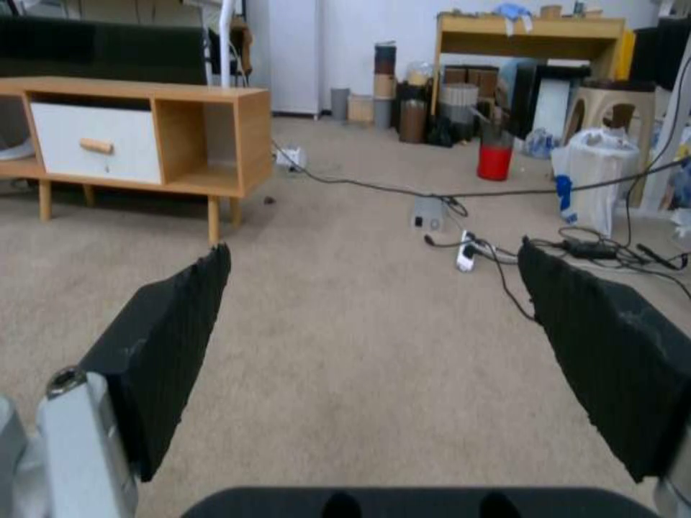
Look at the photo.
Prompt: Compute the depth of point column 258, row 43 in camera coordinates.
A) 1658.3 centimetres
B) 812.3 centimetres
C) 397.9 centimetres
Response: C

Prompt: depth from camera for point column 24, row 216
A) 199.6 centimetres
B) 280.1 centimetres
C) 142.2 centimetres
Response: C

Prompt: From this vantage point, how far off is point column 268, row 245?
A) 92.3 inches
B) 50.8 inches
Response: B

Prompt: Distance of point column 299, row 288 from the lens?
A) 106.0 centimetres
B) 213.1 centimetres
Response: A

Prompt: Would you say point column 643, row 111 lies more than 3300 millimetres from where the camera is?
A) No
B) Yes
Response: A

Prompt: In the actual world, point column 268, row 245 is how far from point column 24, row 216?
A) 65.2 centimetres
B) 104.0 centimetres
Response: B

